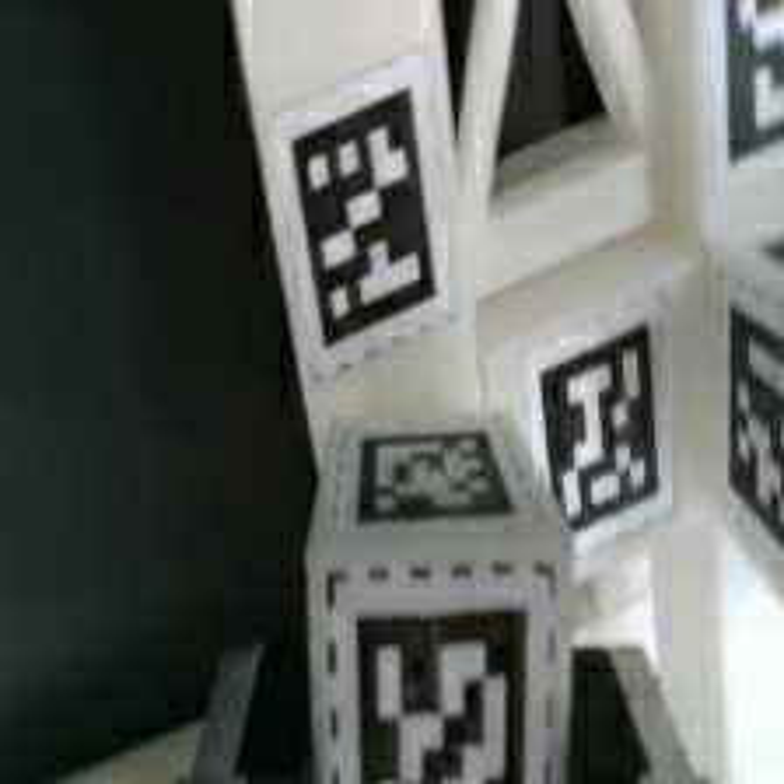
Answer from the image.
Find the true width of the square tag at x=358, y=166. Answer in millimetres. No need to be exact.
about 27 mm
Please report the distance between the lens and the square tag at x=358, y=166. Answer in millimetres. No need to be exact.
about 91 mm
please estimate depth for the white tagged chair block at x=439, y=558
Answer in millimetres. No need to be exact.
about 63 mm
